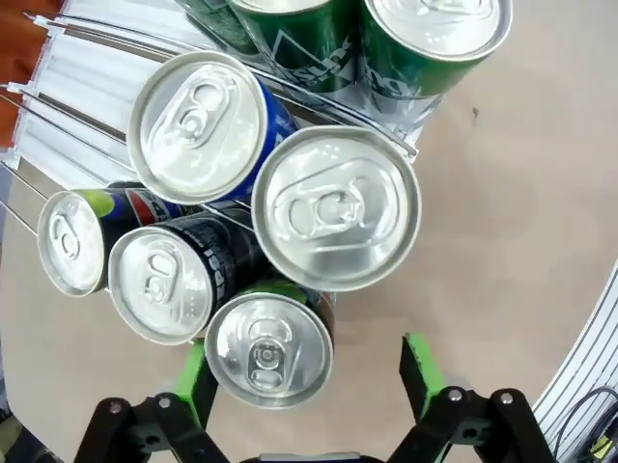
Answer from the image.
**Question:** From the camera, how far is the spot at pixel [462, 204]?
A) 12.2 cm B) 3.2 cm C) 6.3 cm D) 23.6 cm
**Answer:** D) 23.6 cm

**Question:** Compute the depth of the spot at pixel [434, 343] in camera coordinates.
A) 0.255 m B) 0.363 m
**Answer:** A) 0.255 m

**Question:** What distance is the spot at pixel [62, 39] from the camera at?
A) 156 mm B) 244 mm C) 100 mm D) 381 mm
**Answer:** B) 244 mm

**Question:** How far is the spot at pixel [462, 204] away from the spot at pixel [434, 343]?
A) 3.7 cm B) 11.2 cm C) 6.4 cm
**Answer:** B) 11.2 cm

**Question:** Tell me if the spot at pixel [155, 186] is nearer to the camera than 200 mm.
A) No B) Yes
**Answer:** B) Yes

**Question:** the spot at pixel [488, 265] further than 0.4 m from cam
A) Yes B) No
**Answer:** B) No

